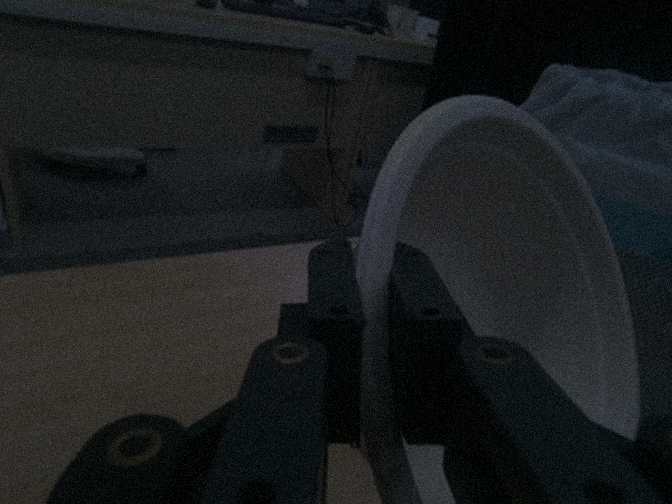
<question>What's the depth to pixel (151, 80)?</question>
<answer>1.351 meters</answer>
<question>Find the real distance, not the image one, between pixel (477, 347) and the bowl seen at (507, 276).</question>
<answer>0.130 meters</answer>
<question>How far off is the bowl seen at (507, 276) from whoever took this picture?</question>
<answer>0.195 meters</answer>
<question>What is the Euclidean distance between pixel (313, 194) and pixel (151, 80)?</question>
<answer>0.882 meters</answer>
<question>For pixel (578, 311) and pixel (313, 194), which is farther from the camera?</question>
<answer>Pixel (313, 194)</answer>
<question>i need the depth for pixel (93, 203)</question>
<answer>1.693 meters</answer>
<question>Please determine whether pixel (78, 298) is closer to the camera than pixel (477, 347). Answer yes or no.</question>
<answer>No</answer>
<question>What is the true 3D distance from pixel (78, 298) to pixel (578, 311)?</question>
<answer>0.413 meters</answer>
